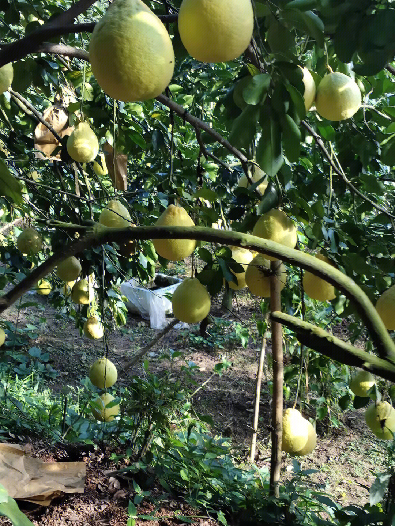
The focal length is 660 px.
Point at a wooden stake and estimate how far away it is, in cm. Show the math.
Position in the image: (276, 382)
Edge pixels: (276, 260), (276, 495)
Size in the image = 495 - 260 = 235 px
Real size ~ 69.2 cm
Depth = focal length * real size / size in the image = 660 * 69.2 / 235 = 194.3 cm
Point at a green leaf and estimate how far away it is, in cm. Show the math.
Position in the image: (270, 147)
Edge pixels: (270, 118), (270, 176)
Size in the image = 176 - 118 = 58 px
Real size ~ 12.7 cm
Depth = focal length * real size / size in the image = 660 * 12.7 / 58 = 144.5 cm
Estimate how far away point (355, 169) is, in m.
2.202
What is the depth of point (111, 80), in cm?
131.0
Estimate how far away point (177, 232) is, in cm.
112.1
